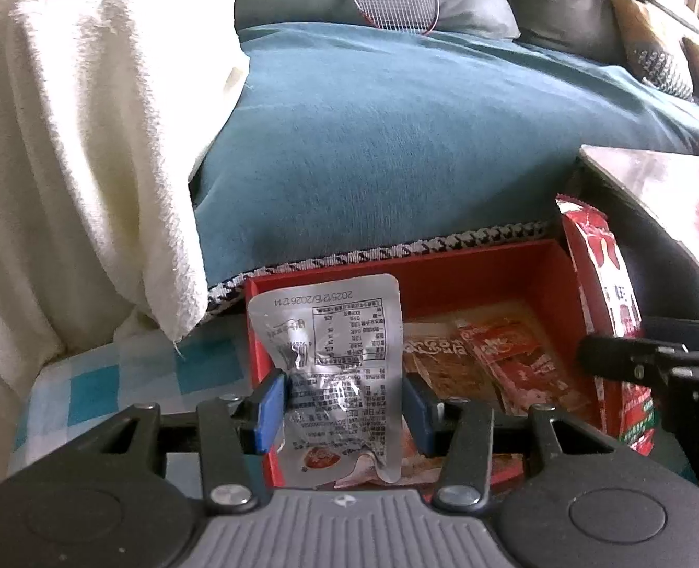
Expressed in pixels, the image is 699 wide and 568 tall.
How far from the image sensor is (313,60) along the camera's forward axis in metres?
0.443

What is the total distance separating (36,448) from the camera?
22.7 cm

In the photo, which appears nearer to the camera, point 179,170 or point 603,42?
point 179,170

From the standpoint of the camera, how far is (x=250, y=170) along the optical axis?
0.877 feet

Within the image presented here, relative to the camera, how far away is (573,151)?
0.335 meters

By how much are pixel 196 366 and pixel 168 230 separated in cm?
13.5

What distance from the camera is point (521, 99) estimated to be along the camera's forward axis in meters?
0.375

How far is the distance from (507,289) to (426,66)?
309 millimetres

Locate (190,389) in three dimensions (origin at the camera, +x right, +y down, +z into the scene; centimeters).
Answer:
(-12.8, 8.5, 28.9)

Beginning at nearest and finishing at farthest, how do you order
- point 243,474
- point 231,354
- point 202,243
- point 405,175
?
1. point 243,474
2. point 202,243
3. point 405,175
4. point 231,354

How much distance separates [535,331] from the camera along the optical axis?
0.347 m

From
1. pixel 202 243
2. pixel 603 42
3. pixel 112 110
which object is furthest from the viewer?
pixel 603 42

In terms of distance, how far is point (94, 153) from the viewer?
188mm

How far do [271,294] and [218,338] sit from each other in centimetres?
18.9

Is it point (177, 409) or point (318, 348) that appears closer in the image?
point (318, 348)

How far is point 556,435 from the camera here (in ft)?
0.266

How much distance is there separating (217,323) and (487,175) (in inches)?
10.74

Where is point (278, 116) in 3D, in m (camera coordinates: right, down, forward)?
(-0.059, -0.139, 0.299)

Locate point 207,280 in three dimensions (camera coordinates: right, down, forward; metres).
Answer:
(-0.103, -0.003, 0.270)

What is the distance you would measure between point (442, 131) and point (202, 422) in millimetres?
293

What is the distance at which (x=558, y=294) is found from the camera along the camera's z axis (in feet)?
1.105

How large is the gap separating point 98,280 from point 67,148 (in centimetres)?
13.1

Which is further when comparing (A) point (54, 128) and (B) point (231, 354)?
(B) point (231, 354)
